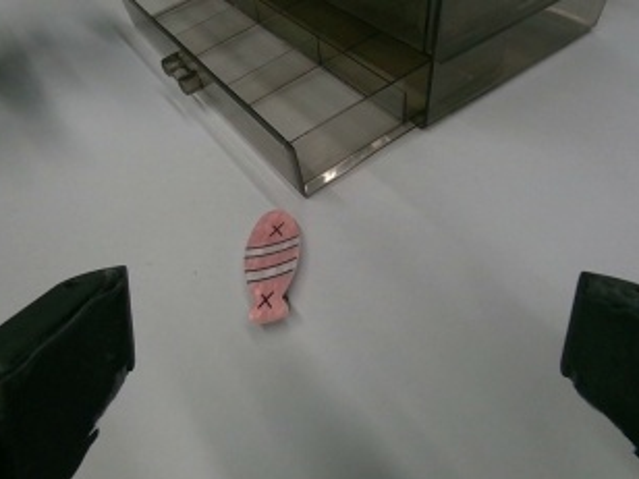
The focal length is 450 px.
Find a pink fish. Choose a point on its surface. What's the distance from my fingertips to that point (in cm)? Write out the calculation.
Where the fingertips would meet: pixel (335, 275), depth: about 11.2 cm
Pink fish: pixel (274, 239), depth: about 19.0 cm
Ahead = object depth - fingertip depth = 19.0 - 11.2 = 7.8 cm
Right of the fingertips: about -1.9 cm
Down from the fingertips: about -1.0 cm
Distance = sqrt(ahead^2 + right^2 + down^2) = sqrt(7.8^2 + (-1.9)^2 + (-1.0)^2) = 8.1 cm
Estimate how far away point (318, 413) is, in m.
0.149
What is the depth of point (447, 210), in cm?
19.2
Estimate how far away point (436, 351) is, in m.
0.156
